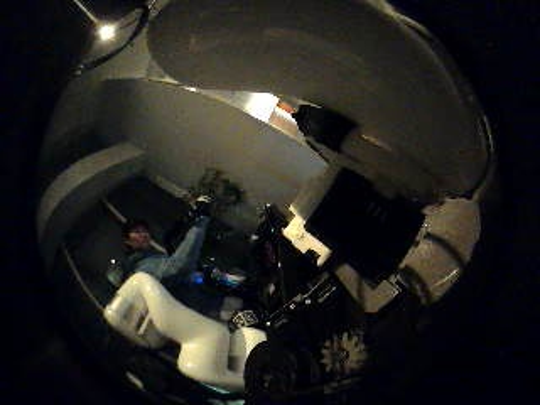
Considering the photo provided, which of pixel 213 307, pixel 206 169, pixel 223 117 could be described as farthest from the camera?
pixel 206 169

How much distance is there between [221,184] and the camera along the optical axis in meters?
1.943

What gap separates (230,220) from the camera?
235.4 centimetres

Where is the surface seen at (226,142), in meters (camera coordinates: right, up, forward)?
(-0.578, 0.787, 1.633)

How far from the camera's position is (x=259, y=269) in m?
0.814

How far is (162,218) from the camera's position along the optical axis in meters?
1.740

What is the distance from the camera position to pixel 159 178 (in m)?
2.041

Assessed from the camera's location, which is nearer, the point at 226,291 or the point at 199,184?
the point at 226,291

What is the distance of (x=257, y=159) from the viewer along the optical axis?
5.652ft

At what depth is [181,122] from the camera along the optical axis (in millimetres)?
1504

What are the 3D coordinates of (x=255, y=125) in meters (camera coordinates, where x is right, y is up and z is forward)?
(-0.166, 0.943, 1.491)

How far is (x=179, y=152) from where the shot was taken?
1.753 meters

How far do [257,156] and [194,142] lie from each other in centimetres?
99.1

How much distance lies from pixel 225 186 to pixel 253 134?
0.911 metres

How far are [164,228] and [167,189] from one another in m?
0.924

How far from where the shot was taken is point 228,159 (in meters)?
1.757

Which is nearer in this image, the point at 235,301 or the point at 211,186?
the point at 235,301

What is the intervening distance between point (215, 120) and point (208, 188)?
1.018 meters

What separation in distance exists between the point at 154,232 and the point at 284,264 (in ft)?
6.713

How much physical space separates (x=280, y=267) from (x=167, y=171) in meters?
2.530

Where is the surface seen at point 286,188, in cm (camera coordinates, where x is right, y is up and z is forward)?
(26.2, 16.7, 190.6)

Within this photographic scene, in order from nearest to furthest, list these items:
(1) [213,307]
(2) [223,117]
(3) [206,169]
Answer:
(1) [213,307], (2) [223,117], (3) [206,169]
